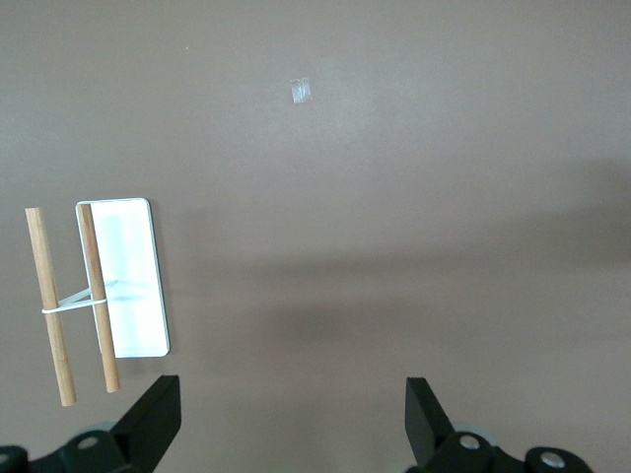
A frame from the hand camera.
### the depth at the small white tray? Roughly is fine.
~56 cm

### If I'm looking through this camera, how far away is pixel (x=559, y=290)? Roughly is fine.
~54 cm

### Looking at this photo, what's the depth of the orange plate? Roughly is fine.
No orange plate in view, so I can't say.

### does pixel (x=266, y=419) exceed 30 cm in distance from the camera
yes

